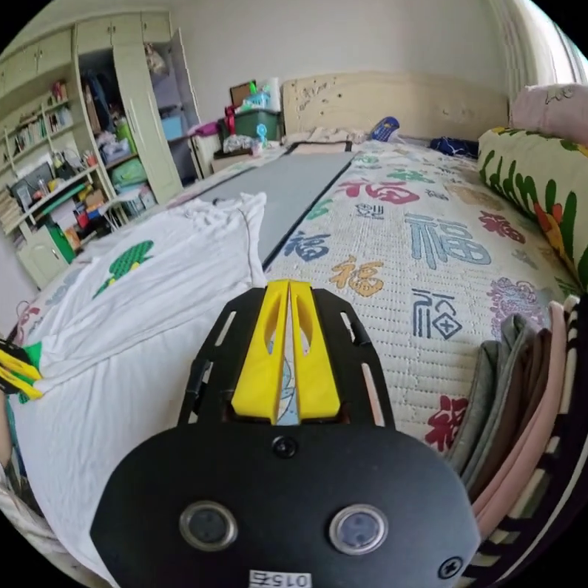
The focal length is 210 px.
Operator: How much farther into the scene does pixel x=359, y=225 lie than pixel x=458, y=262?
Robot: 13.0 cm
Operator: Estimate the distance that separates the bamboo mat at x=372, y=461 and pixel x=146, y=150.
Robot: no bamboo mat visible
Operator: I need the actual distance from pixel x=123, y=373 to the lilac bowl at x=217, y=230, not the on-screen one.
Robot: no lilac bowl in view
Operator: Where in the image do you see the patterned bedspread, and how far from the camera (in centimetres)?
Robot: x=414, y=245, 39.0 cm
